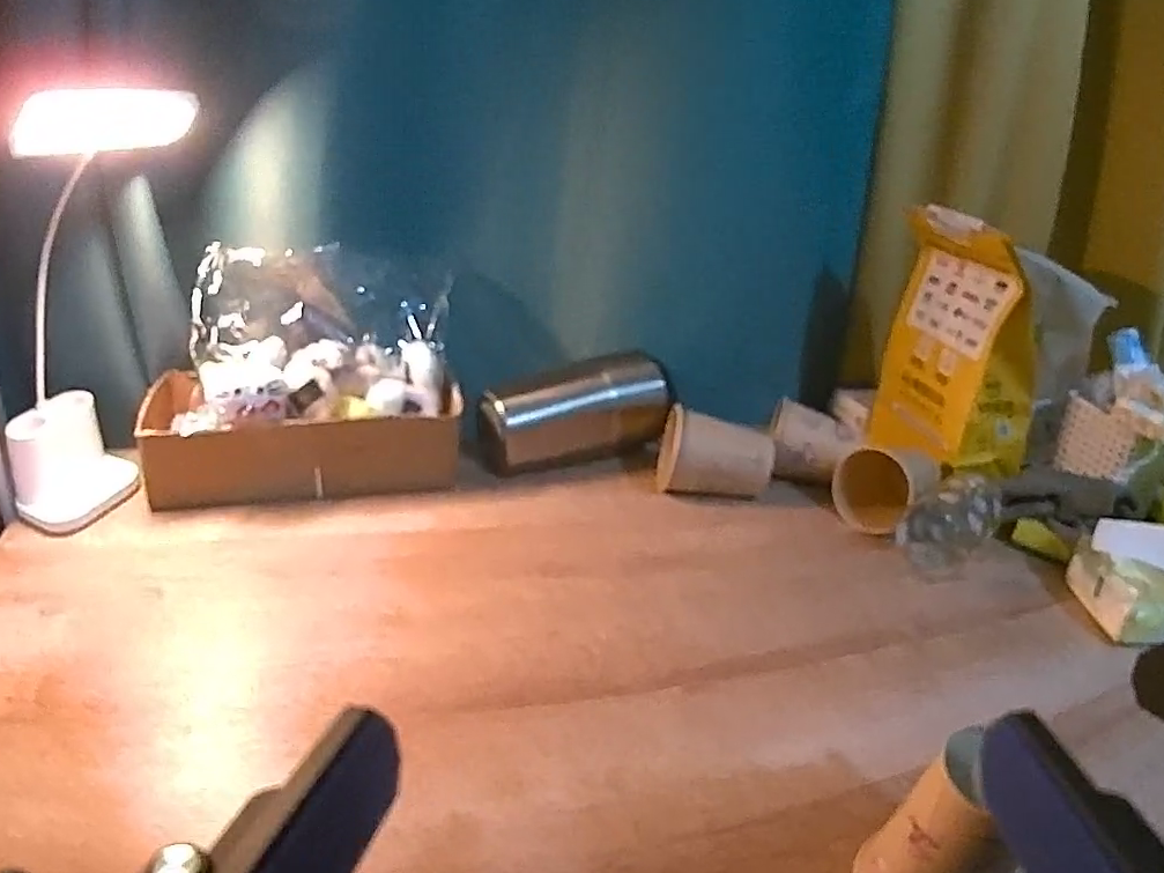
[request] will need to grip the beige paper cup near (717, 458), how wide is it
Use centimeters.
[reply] 5.9 cm
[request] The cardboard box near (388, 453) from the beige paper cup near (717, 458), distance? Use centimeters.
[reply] 25.1 cm
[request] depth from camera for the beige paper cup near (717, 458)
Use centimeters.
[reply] 55.5 cm
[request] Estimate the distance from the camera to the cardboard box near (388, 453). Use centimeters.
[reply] 49.2 cm
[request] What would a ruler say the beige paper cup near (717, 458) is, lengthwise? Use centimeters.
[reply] 9.1 cm
